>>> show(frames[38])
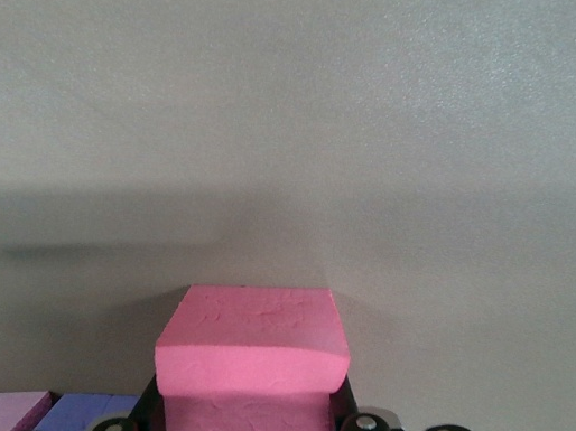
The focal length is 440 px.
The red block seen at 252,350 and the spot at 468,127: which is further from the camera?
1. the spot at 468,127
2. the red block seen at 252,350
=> 1. the spot at 468,127
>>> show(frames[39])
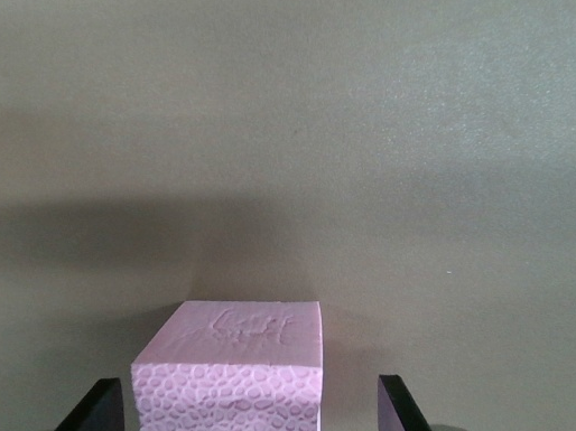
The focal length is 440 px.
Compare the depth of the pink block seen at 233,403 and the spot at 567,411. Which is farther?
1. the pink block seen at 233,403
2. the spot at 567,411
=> 2. the spot at 567,411
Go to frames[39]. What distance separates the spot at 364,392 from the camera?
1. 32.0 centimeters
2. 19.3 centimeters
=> 2. 19.3 centimeters
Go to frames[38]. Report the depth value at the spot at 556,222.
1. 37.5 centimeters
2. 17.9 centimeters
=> 2. 17.9 centimeters
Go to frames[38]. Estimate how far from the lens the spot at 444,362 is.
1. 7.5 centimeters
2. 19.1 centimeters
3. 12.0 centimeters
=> 2. 19.1 centimeters
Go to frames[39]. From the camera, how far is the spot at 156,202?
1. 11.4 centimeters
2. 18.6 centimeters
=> 2. 18.6 centimeters
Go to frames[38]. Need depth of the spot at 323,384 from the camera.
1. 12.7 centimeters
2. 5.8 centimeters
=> 1. 12.7 centimeters
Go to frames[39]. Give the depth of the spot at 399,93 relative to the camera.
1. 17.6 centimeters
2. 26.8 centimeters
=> 1. 17.6 centimeters
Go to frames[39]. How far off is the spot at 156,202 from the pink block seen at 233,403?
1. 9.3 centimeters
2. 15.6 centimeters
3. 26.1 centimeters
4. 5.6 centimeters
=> 1. 9.3 centimeters
